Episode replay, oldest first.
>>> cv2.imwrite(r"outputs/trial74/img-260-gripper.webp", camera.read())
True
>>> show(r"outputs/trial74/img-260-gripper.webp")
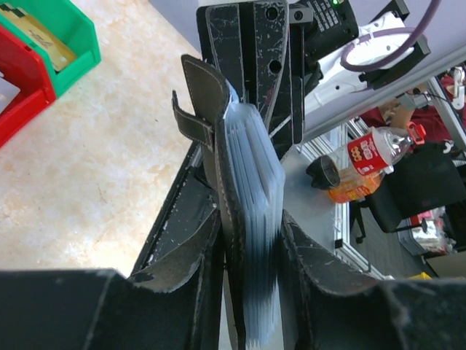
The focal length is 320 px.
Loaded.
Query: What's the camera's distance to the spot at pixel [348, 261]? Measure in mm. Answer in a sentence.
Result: The spot at pixel [348, 261] has a depth from the camera of 910 mm.
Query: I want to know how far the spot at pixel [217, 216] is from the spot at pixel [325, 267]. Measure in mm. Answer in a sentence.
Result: Measured in 3D, the distance from the spot at pixel [217, 216] to the spot at pixel [325, 267] is 60 mm.
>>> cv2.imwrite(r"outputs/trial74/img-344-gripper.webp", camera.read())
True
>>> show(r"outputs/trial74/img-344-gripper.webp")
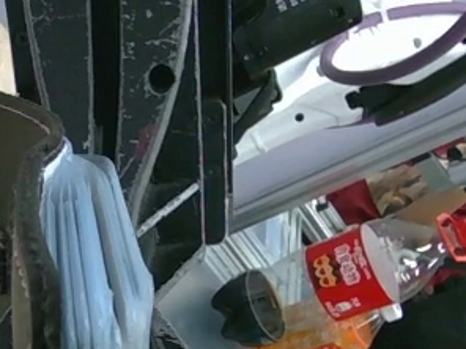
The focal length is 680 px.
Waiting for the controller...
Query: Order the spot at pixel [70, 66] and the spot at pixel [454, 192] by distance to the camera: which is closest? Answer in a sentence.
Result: When the spot at pixel [70, 66] and the spot at pixel [454, 192] are compared by distance to the camera, the closer is the spot at pixel [70, 66].
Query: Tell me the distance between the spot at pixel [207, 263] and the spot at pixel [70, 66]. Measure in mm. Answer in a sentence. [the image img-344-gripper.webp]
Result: The Euclidean distance from the spot at pixel [207, 263] to the spot at pixel [70, 66] measures 814 mm.
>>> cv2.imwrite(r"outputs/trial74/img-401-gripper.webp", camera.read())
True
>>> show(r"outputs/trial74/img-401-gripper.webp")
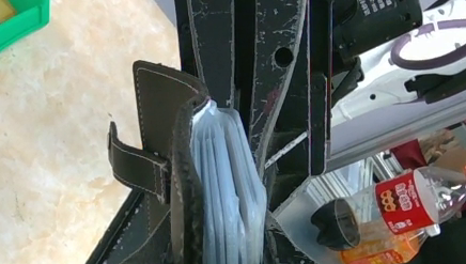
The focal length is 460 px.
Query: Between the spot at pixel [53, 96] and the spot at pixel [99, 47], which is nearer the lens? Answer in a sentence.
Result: Between the spot at pixel [99, 47] and the spot at pixel [53, 96], the one that comes first in depth is the spot at pixel [53, 96].
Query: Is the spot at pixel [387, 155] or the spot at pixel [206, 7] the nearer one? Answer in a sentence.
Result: Measured from the camera, the closer of the spot at pixel [387, 155] and the spot at pixel [206, 7] is the spot at pixel [206, 7].
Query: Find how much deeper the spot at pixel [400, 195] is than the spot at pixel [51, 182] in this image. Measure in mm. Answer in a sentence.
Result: The additional distance from the camera to the spot at pixel [400, 195], beyond the spot at pixel [51, 182], is 328 mm.
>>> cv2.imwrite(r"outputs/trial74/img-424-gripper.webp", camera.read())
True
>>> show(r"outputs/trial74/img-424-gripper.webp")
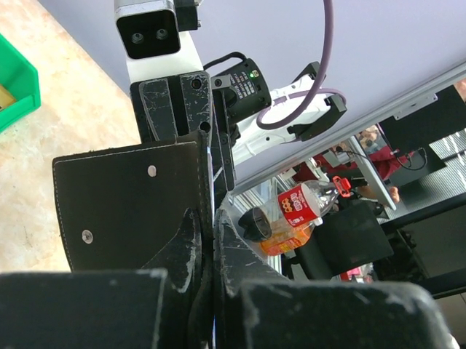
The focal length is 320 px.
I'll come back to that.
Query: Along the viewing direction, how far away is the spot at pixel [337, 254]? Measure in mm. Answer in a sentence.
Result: The picture puts the spot at pixel [337, 254] at a depth of 2820 mm.
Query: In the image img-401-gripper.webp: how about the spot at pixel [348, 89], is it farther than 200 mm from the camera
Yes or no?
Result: yes
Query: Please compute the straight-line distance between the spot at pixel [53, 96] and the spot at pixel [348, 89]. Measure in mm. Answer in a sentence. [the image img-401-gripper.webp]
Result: The direct distance between the spot at pixel [53, 96] and the spot at pixel [348, 89] works out to 361 mm.
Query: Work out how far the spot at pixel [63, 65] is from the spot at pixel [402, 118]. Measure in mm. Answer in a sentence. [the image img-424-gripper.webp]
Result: A string stretched from the spot at pixel [63, 65] to the spot at pixel [402, 118] would measure 924 mm.
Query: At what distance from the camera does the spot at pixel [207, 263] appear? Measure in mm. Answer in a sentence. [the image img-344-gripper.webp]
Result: Looking through the camera, the spot at pixel [207, 263] is about 996 mm away.
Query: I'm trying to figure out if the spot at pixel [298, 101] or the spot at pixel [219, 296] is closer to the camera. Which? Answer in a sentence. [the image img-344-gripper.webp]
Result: Between the spot at pixel [298, 101] and the spot at pixel [219, 296], the lens is nearest to the spot at pixel [298, 101].
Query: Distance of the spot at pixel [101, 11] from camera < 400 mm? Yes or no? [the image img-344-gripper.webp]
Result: yes
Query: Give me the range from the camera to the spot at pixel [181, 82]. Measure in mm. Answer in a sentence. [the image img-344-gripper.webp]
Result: The camera is separated from the spot at pixel [181, 82] by 216 mm.
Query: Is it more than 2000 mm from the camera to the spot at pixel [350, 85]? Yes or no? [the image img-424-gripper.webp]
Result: no
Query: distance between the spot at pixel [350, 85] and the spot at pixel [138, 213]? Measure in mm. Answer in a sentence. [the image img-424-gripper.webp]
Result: Between the spot at pixel [350, 85] and the spot at pixel [138, 213], the distance is 790 mm.
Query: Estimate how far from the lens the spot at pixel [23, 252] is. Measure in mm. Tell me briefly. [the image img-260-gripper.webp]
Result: The spot at pixel [23, 252] sits 391 mm from the camera.
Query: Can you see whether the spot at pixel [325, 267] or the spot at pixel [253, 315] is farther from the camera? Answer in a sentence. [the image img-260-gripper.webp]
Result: Checking the spot at pixel [325, 267] against the spot at pixel [253, 315], the farther from the camera turns out to be the spot at pixel [253, 315].
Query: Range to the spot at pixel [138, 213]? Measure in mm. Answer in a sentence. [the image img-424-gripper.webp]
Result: The spot at pixel [138, 213] lies at roughly 163 mm from the camera.
